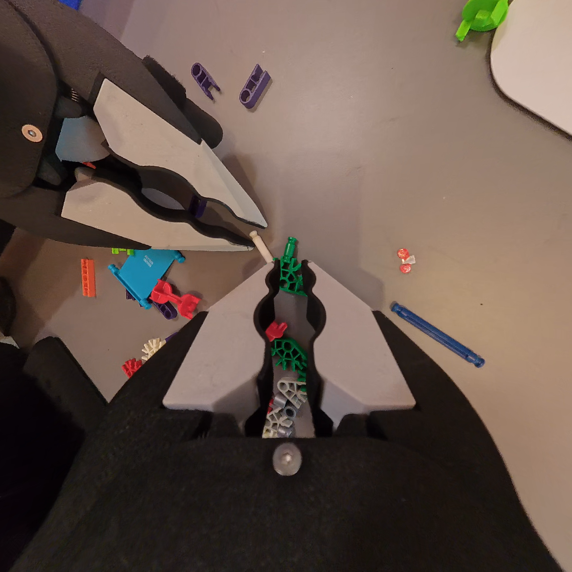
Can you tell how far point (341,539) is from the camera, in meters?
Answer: Around 0.040 meters.
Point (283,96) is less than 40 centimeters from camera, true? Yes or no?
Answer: Yes.
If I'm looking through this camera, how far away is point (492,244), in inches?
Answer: Around 5.1 inches.
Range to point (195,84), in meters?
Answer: Around 0.184 meters.
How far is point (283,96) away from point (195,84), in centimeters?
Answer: Around 7.3 centimeters.
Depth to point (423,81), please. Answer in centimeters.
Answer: Around 13.3 centimeters.
